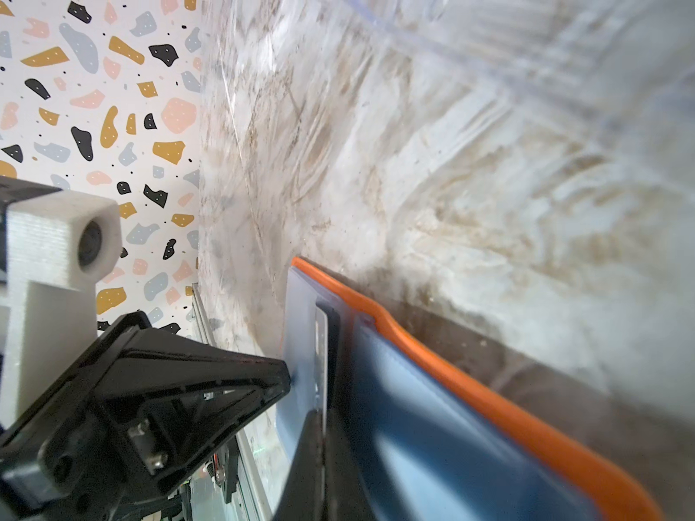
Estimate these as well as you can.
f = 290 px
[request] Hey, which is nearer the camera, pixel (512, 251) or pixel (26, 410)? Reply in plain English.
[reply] That would be pixel (512, 251).
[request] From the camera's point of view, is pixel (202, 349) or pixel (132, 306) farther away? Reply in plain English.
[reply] I think pixel (132, 306).
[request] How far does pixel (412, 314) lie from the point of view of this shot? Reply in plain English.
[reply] 93 mm.
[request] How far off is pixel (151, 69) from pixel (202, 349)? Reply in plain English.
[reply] Roughly 553 mm in a straight line.
